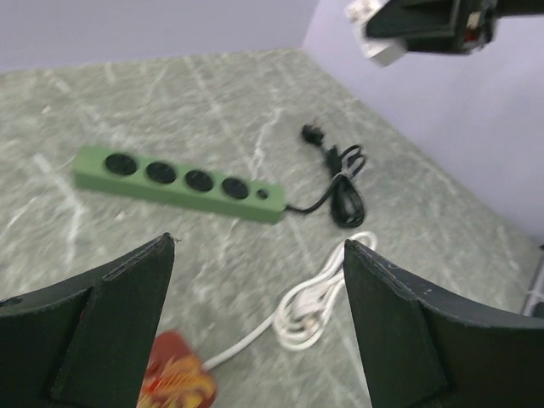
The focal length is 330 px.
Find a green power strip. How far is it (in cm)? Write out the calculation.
Pixel: (104, 170)
Endpoints: (73, 164), (285, 205)
Size in pixels = sqrt((285 - 73)^2 + (205 - 164)^2) = 216 px
Real size: about 24.7 cm
Depth = focal length * real size / size in pixels = 330 * 24.7 / 216 = 37.7 cm
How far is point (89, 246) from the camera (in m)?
0.337
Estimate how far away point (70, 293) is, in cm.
8.2
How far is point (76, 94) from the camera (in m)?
0.469
